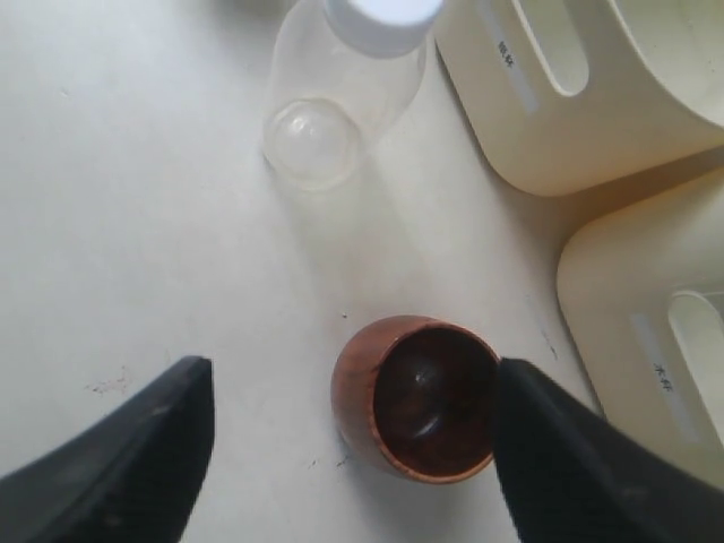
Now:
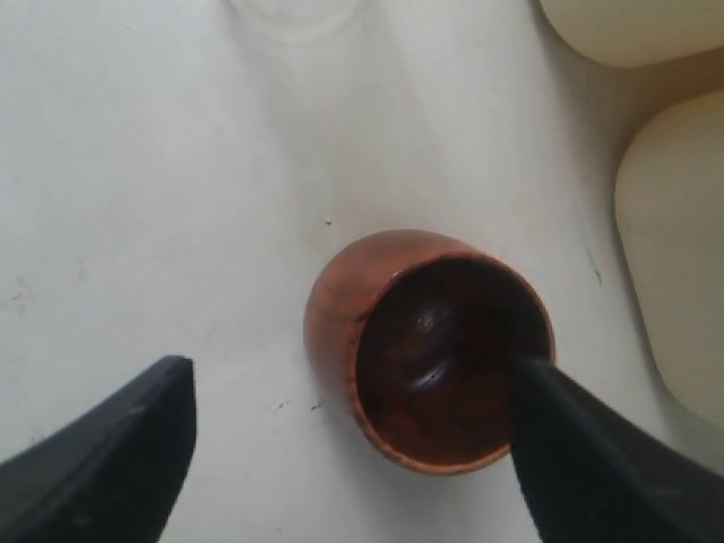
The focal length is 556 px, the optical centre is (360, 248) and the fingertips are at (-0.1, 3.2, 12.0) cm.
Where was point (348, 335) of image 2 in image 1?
[367, 382]
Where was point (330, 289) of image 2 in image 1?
[351, 356]
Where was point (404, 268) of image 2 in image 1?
[401, 335]
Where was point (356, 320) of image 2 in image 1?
[371, 371]
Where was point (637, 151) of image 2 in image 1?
[568, 254]
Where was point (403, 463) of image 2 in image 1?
[409, 475]
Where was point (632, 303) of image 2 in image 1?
[583, 371]
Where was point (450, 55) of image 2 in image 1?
[426, 196]
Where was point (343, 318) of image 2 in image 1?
[362, 373]
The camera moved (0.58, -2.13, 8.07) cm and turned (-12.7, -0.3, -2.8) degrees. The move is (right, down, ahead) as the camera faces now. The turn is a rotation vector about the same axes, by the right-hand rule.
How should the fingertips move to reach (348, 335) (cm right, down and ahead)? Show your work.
In image 1: (367, 382)
Lens distortion: small
Without the rotation = (367, 382) rotated by (12.7, 0.3, 2.8) degrees = (366, 257)
Parallax in y = 257 - 335 = -78 px
Pixels from centre = 257 - 248 = 9 px
Depth = (focal length · move down - pixels from centre · move ahead) / parallax = (556 · (-2.13) - 9 · 8.07) / (-78) = (-1184.28 - 72.63) / (-78) = -1256.91 / (-78) = 16.1 cm
Right of the camera = (x - centre x) · depth / focal length = (348 - 360) · 16.1 / 556 = -0.3 cm
Down from the camera = (y - centre y) · depth / focal length = (335 - 248) · 16.1 / 556 = 2.5 cm
From the fingertips = (right, down, depth) - fingertips = (-0.3, 2.5, 16.1) - (-0.1, 3.2, 12.0) = (-0.2, -0.7, 4.1) cm
Between the fingers? no
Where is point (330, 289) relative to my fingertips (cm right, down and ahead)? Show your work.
In image 1: (351, 356)
Lens distortion: small
Without the rotation = (351, 356) rotated by (12.7, 0.3, 2.8) degrees = (352, 231)
Parallax in y = 231 - 289 = -58 px
Pixels from centre = 231 - 248 = -17 px
Depth = (focal length · move down - pixels from centre · move ahead) / parallax = (556 · (-2.13) - (-17) · 8.07) / (-58) = (-1184.28 - (-137.19)) / (-58) = -1047.09 / (-58) = 18.1 cm
Right of the camera = (x - centre x) · depth / focal length = (330 - 360) · 18.1 / 556 = -1.0 cm
Down from the camera = (y - centre y) · depth / focal length = (289 - 248) · 18.1 / 556 = 1.3 cm
From the fingertips = (right, down, depth) - fingertips = (-1.0, 1.3, 18.1) - (-0.1, 3.2, 12.0) = (-0.9, -1.9, 6.1) cm
Between the fingers? no
